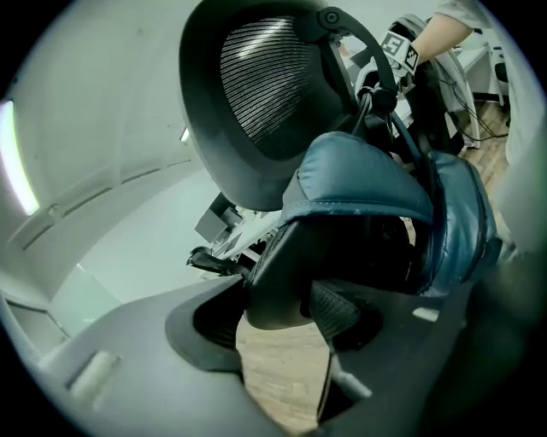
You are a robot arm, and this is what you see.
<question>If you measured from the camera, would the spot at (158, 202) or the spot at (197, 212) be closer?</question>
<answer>spot at (158, 202)</answer>
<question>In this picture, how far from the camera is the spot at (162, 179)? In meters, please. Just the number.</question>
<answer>2.54</answer>
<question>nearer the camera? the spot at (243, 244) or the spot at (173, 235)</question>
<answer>spot at (243, 244)</answer>
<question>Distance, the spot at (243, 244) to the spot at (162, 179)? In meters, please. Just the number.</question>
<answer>3.14</answer>
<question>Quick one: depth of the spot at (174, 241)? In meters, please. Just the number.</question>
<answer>2.07</answer>
